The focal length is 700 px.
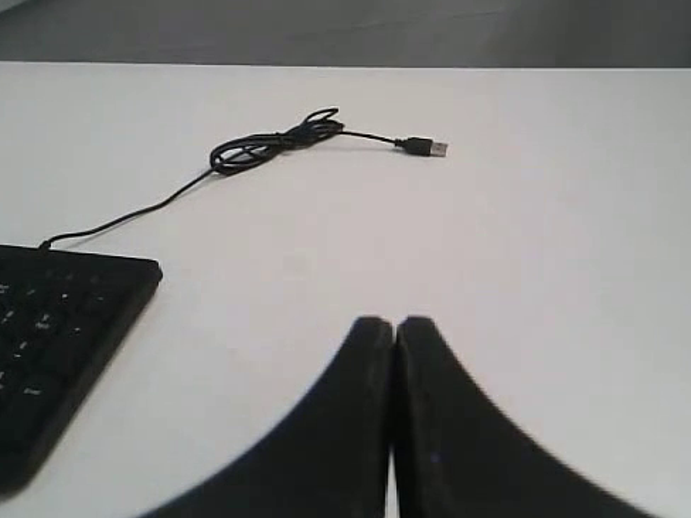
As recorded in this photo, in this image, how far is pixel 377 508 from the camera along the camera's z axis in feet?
0.21

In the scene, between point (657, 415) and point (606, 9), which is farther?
point (606, 9)

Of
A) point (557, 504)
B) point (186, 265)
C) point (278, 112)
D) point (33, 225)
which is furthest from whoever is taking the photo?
point (278, 112)

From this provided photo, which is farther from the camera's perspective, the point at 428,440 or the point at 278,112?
the point at 278,112

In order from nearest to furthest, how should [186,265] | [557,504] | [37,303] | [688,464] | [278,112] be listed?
[557,504] < [688,464] < [37,303] < [186,265] < [278,112]

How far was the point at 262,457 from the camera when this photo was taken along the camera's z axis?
74 mm

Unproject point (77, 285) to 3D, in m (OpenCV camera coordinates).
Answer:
(-0.136, 0.013, 0.368)

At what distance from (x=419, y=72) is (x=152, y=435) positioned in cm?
41.6

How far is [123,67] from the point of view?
661mm

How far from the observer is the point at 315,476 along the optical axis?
0.07 meters

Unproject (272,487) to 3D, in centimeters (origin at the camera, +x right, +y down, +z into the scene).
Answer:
(-0.7, 2.1, 6.7)

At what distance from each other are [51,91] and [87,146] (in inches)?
4.88

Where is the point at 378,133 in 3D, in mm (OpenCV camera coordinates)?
(25, -96, 530)

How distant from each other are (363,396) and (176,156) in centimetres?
45.7

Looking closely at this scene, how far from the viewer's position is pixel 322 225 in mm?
437

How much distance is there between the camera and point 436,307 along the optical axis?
1.219 feet

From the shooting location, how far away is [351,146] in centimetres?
51.5

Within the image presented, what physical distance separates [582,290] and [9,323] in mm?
290

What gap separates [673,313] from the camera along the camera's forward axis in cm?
35.8

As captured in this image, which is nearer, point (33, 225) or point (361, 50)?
point (33, 225)

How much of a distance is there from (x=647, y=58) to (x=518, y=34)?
0.20 m

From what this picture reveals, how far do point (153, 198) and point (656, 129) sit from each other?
0.37 m

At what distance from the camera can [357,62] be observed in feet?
3.48
